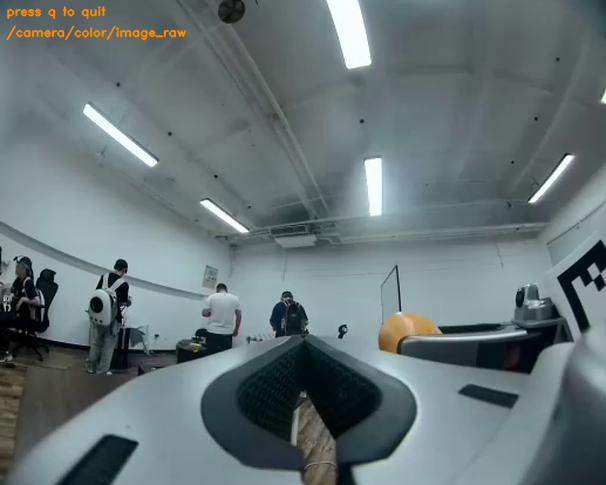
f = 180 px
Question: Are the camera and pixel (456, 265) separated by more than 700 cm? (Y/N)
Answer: N

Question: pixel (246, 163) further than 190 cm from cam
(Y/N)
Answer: Y

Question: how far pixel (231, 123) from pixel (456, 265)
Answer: 537 cm

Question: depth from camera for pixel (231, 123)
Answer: 227 cm

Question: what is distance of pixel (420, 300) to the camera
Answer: 350 cm

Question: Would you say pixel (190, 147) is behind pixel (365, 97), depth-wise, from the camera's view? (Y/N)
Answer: Y

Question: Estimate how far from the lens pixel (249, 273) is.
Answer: 518 cm

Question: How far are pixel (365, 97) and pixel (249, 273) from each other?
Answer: 501 cm

